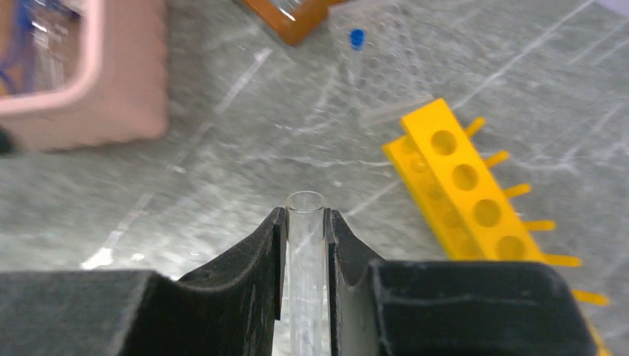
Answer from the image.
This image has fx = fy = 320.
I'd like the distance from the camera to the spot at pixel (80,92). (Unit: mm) 223 mm
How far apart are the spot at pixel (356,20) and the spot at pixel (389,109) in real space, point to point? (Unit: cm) 11.0 cm
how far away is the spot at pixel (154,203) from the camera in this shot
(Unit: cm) 35.5 cm
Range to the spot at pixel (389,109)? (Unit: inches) 14.1 in
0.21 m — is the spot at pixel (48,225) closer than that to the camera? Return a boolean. false
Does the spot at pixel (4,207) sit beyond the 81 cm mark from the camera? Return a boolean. false
